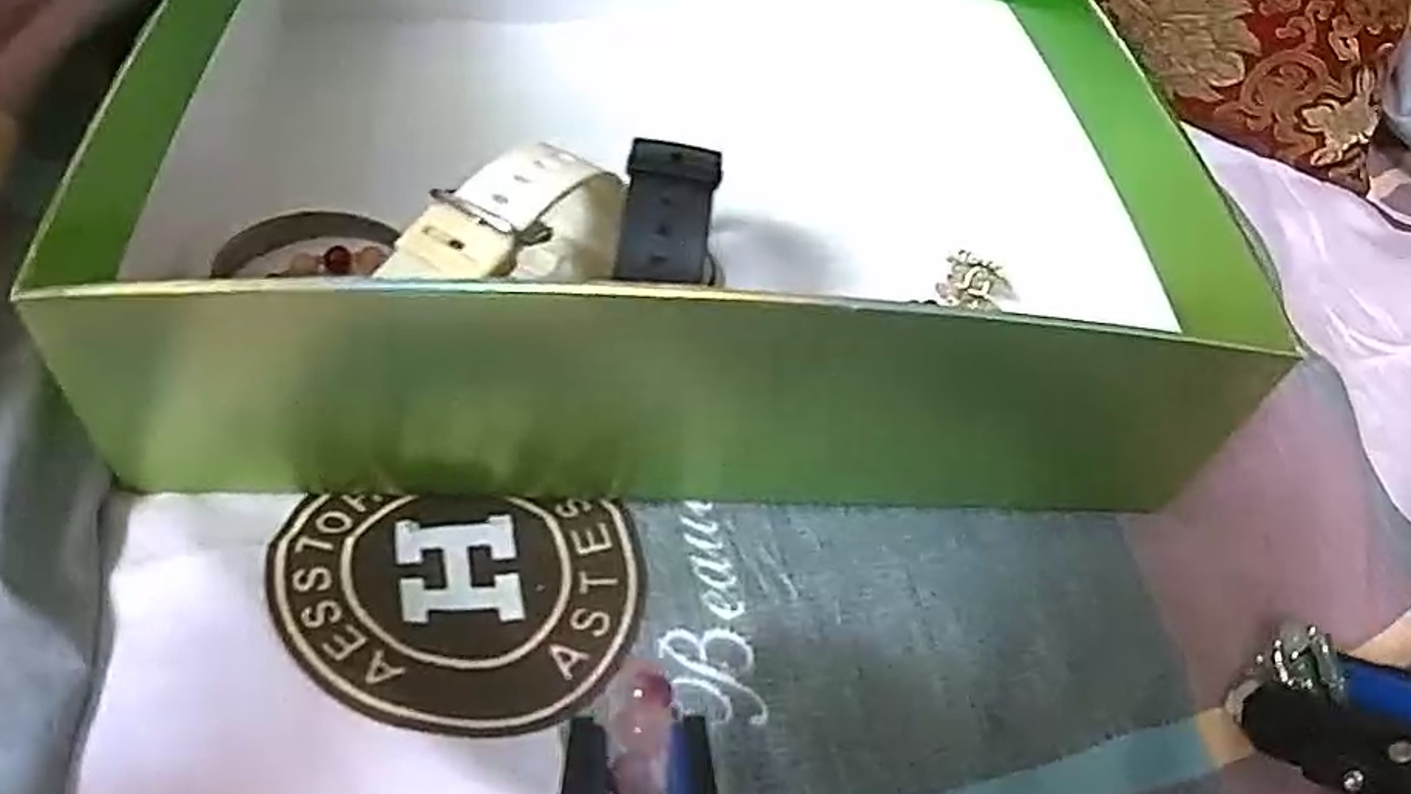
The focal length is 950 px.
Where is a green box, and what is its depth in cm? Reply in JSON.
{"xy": [789, 13], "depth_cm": 31.3}
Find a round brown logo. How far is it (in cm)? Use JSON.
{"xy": [429, 612], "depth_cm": 20.1}
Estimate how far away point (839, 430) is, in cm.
20.0
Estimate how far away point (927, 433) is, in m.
0.203
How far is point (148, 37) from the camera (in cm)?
19.0
